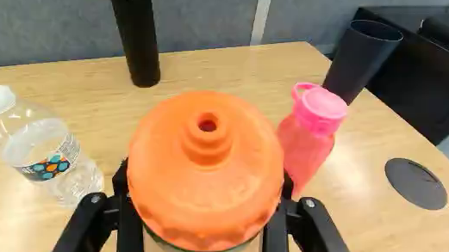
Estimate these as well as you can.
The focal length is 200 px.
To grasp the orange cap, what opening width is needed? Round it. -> Roughly 6 cm
